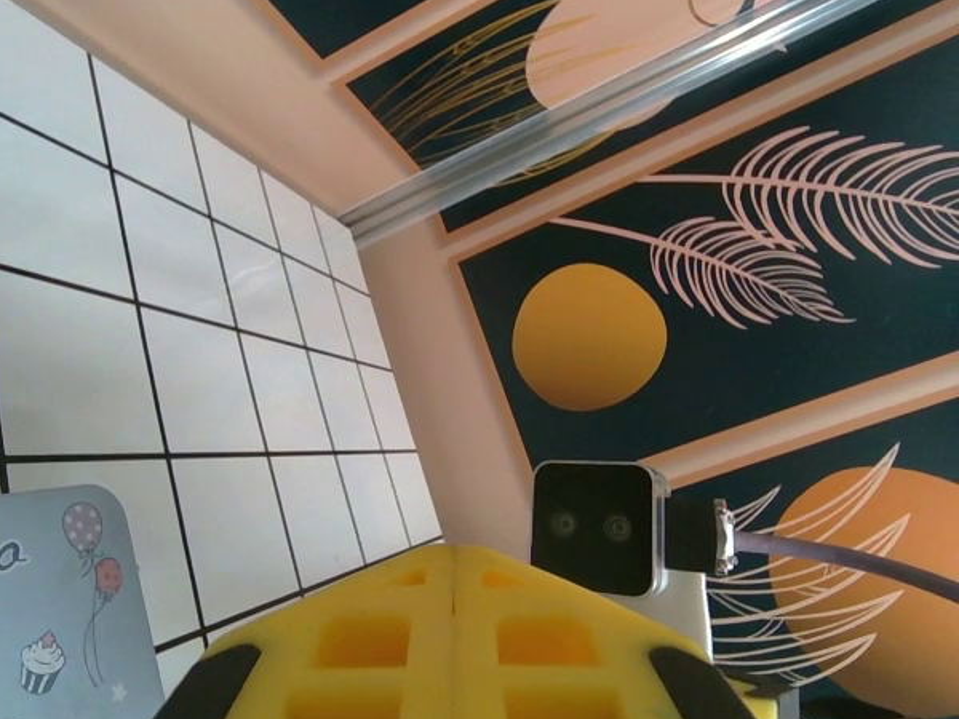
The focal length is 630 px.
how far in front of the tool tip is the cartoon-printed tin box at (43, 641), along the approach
6.0 cm
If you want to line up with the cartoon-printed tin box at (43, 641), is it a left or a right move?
left
